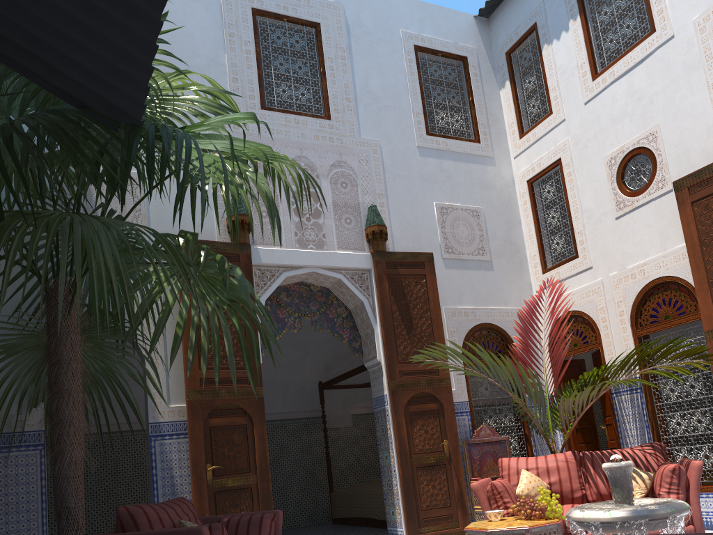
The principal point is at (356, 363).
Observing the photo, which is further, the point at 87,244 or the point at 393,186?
the point at 393,186

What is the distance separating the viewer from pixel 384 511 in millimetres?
6106

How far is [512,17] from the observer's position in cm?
618

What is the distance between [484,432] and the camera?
5.32 meters

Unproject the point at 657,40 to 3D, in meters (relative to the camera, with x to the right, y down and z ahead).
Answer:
(2.32, -2.48, 4.69)

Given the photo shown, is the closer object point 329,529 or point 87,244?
point 87,244

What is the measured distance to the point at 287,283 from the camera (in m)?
5.17

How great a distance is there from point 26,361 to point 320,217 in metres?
2.51

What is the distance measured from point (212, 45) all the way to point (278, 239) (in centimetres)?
173

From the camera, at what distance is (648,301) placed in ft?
15.9

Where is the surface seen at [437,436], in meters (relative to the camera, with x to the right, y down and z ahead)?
(0.68, 0.61, 5.11)

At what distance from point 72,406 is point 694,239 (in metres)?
4.18

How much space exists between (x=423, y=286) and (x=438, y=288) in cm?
25

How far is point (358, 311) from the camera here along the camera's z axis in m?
5.32

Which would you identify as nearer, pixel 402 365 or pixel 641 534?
pixel 641 534

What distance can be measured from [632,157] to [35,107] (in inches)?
170

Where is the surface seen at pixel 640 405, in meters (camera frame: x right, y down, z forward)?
(2.30, 0.34, 4.93)

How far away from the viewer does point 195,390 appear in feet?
14.2

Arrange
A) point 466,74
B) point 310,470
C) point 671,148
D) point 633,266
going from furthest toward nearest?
point 310,470 → point 466,74 → point 633,266 → point 671,148

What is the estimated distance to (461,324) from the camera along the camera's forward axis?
219 inches

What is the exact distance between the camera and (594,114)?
208 inches

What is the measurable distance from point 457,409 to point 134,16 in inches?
161

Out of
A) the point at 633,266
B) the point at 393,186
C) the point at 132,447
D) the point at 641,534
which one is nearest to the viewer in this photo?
the point at 641,534
